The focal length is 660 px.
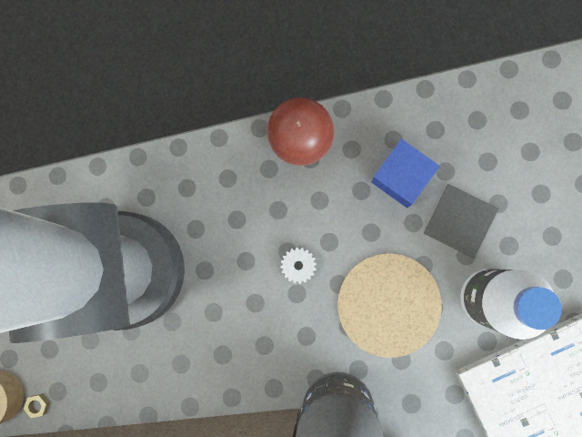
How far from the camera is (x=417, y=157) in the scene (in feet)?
1.92

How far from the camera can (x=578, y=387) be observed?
1.920 feet

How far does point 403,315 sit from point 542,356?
0.13m

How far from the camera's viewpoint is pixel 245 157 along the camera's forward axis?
63.9 cm

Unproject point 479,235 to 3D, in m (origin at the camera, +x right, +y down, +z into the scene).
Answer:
(0.176, 0.016, 0.615)

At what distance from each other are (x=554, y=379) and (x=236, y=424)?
285 mm

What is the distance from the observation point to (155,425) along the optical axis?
0.61 meters

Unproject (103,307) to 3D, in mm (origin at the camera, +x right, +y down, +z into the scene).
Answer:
(-130, 61, 460)

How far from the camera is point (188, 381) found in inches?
24.73

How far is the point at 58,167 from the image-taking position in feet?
2.13

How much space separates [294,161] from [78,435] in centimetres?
31.8

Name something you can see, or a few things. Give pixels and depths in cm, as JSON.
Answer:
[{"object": "box", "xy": [551, 383], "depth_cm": 58.7}, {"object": "tile", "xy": [461, 220], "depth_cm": 61.7}, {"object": "gear", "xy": [291, 263], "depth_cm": 61.5}, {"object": "block", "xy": [405, 174], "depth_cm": 58.6}]

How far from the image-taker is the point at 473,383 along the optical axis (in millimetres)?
591

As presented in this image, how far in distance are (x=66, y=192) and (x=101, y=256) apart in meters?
0.21

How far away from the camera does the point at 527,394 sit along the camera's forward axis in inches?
23.13
